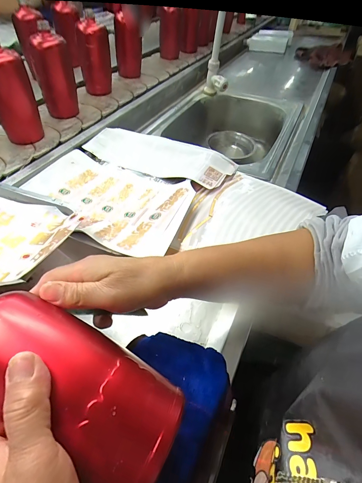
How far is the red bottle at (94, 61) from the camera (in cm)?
77.2
